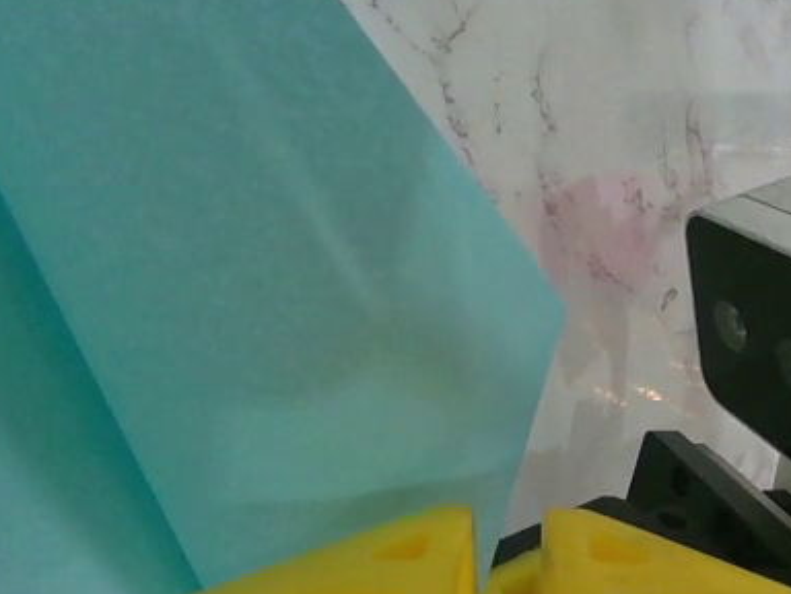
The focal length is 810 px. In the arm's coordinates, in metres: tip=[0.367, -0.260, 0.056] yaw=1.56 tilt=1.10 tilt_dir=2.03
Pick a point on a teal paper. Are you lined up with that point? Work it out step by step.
Teal paper: at (7, 537)
Where the gripper would land if it went straight down: (301, 497)
Offset right in the picture ≈ -0.033 m
Offset up in the picture ≈ 0.004 m
Picture right, in the arm's axes = (cos(yaw), sin(yaw)) = (cos(1.56), sin(1.56)) = (0.011, 1.000)
Picture up, in the arm's axes = (-sin(yaw), cos(yaw)) = (-1.000, 0.011)
Move = offset right × picture right + offset up × picture up = -0.033 × (0.011, 1.000) + 0.004 × (-1.000, 0.011) = (-0.004, -0.033) m
New position = tip + move = (0.367, -0.260) + (-0.004, -0.033) = (0.363, -0.293) m
Distance to move = √((-0.004)² + (-0.033)²) = 0.033 m
Lined up (within 0.02 m)? 0.033 ≥ 0.02, so no
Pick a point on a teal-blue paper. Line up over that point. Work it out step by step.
Teal-blue paper: at (314, 326)
Where the gripper would land if it went straight down: (301, 497)
Offset right in the picture ≈ 0.000 m
Offset up in the picture ≈ 0.025 m
Picture right, in the arm's axes = (cos(yaw), sin(yaw)) = (cos(1.56), sin(1.56)) = (0.011, 1.000)
Picture up, in the arm's axes = (-sin(yaw), cos(yaw)) = (-1.000, 0.011)
Move = offset right × picture right + offset up × picture up = 0.000 × (0.011, 1.000) + 0.025 × (-1.000, 0.011) = (-0.025, 0.000) m
New position = tip + move = (0.367, -0.260) + (-0.025, 0.000) = (0.342, -0.260) m
Distance to move = √((-0.025)² + 0.000²) = 0.025 m
Already lined up (within 0.02 m)? 0.025 ≥ 0.02, so no
